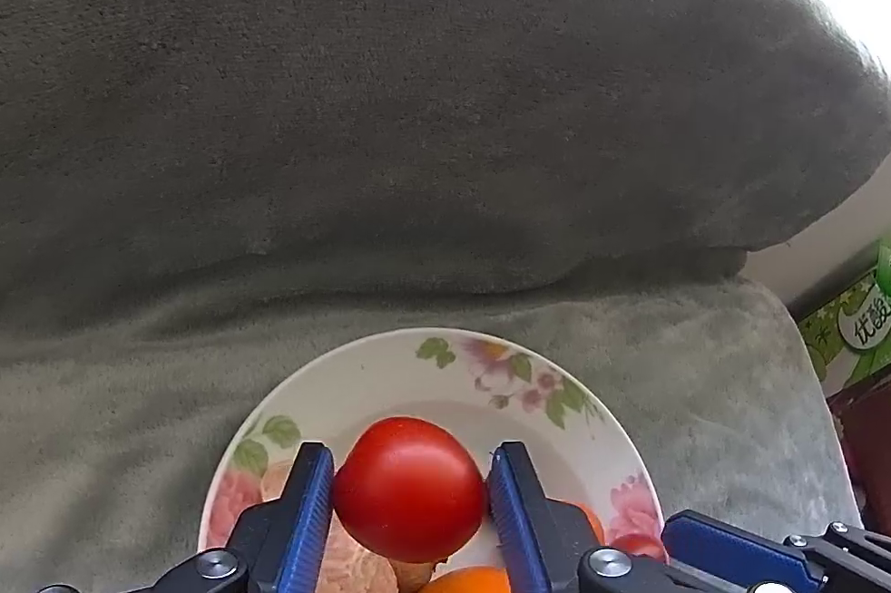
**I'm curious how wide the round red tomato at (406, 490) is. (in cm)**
2.9cm

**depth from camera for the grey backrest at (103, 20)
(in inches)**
4.2in

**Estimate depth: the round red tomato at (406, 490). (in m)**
0.099m

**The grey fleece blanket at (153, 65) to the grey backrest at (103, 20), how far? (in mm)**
20mm

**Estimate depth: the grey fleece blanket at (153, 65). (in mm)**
124mm

